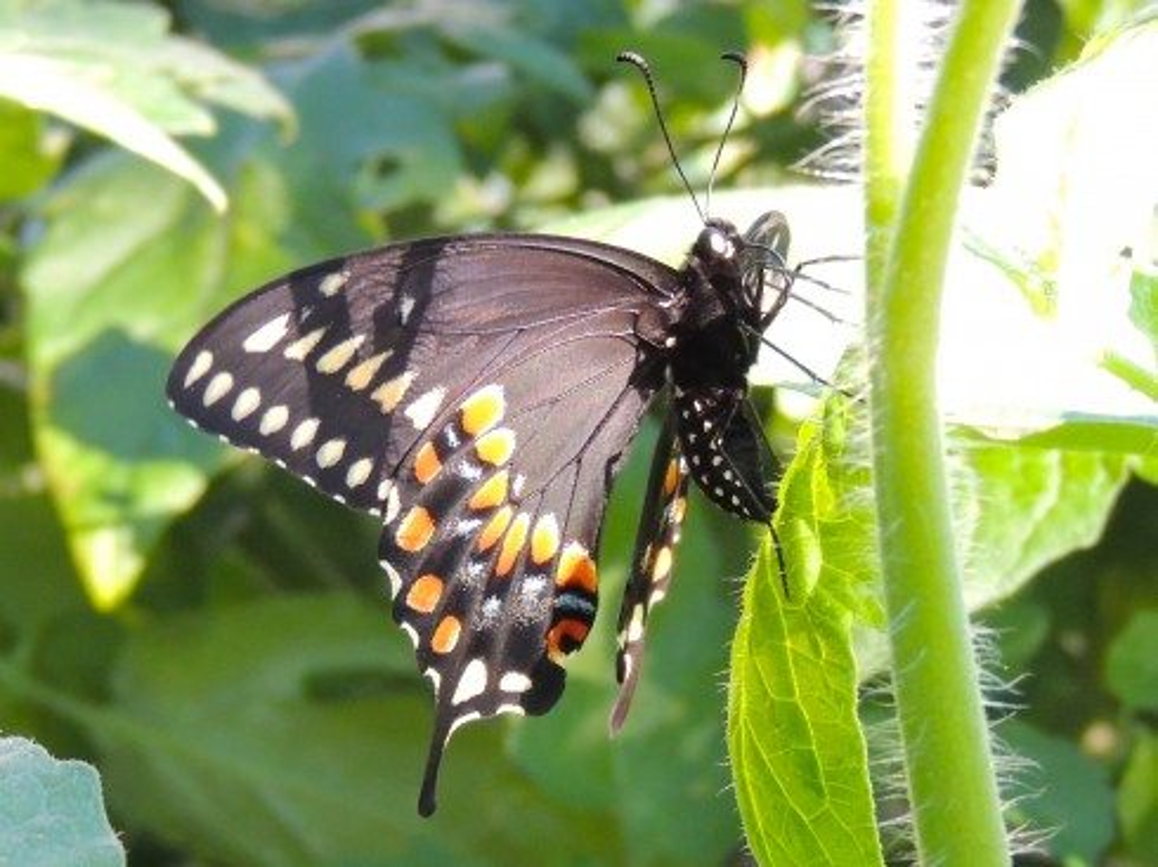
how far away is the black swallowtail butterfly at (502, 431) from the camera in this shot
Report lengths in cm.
The camera is 27.7 cm from the black swallowtail butterfly at (502, 431).
